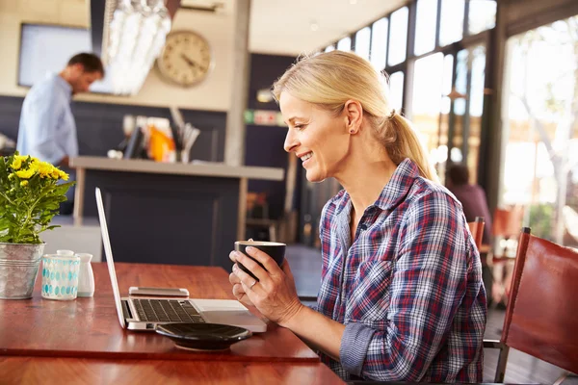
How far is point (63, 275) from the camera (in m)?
1.456
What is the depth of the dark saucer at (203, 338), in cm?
103.7
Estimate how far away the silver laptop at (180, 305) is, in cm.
129.9
